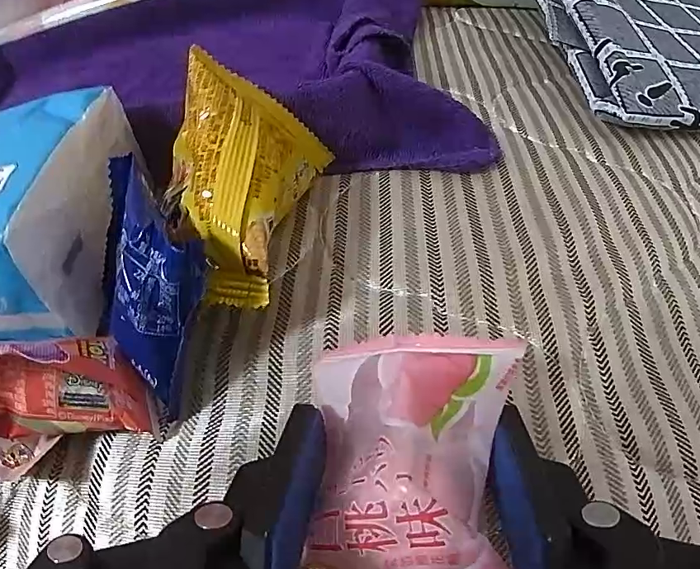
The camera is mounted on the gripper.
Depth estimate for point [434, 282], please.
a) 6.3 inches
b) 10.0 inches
a)
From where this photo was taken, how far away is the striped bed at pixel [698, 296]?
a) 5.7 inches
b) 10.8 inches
a)
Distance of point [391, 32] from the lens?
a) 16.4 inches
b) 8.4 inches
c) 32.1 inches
b)
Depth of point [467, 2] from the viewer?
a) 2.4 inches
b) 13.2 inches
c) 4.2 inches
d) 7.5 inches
b)
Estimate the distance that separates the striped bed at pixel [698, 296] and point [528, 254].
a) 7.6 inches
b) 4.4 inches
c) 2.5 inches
c)
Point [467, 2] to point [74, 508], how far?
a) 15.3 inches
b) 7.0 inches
a)
